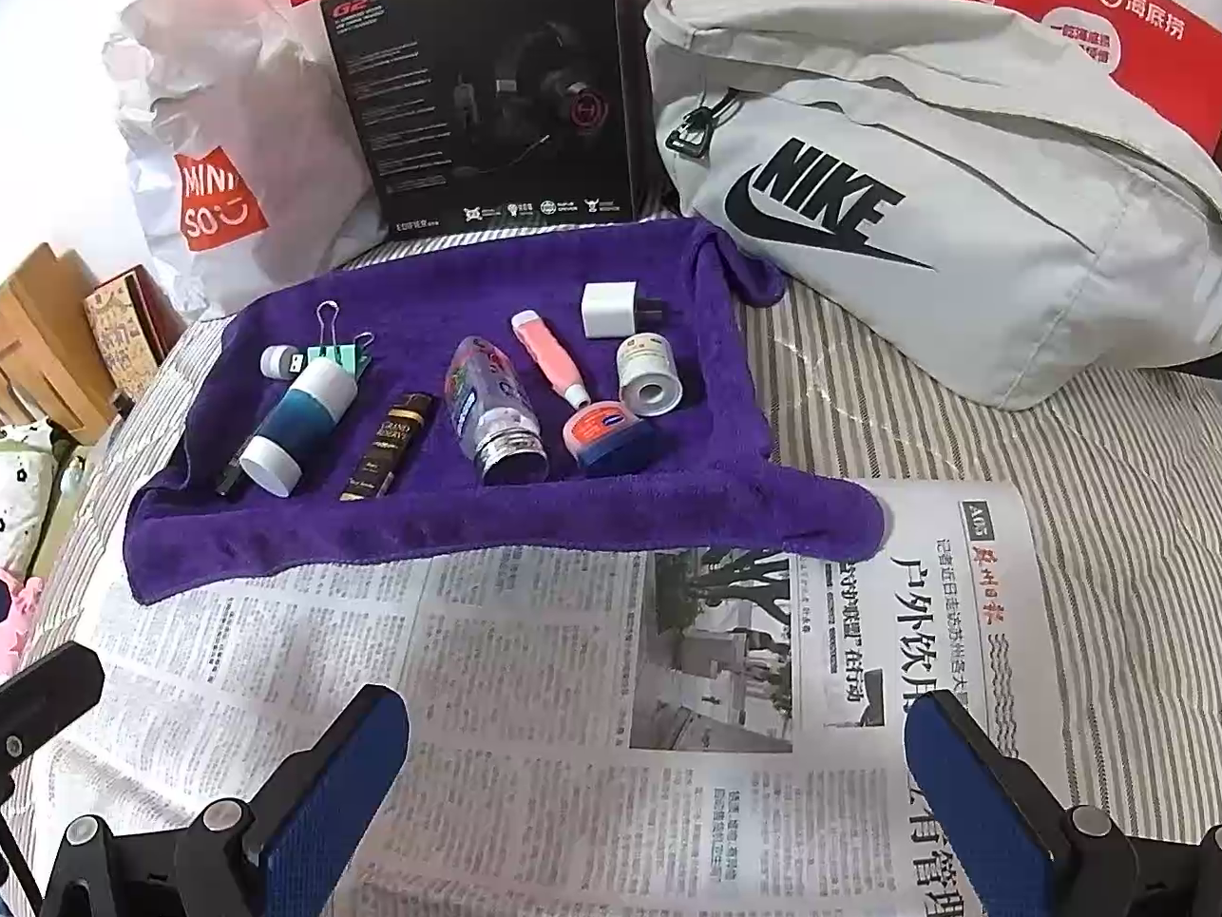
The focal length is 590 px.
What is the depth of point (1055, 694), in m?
0.20
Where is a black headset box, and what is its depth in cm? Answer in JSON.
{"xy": [492, 86], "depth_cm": 30.5}
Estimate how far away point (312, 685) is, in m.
0.22
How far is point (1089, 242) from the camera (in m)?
0.18
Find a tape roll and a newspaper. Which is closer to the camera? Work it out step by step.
Tape roll: pixel (650, 374), depth ≈ 26.1 cm
Newspaper: pixel (597, 780), depth ≈ 19.6 cm
Compare the depths: 19.6 < 26.1
Answer: newspaper
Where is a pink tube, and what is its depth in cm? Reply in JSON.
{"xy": [547, 356], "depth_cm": 29.3}
